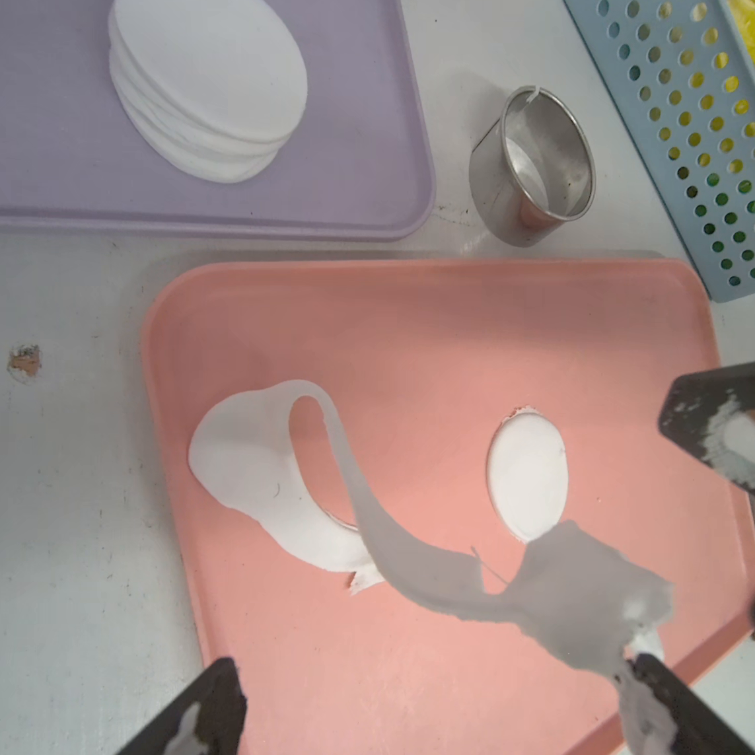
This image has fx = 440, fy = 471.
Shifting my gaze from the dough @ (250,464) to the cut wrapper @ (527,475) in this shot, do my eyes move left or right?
right

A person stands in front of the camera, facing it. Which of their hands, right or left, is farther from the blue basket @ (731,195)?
right

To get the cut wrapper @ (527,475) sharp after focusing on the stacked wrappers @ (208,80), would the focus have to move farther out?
yes

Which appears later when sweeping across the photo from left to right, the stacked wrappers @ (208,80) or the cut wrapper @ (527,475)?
the cut wrapper

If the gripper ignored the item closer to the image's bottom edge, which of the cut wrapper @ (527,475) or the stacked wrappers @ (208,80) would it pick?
the stacked wrappers

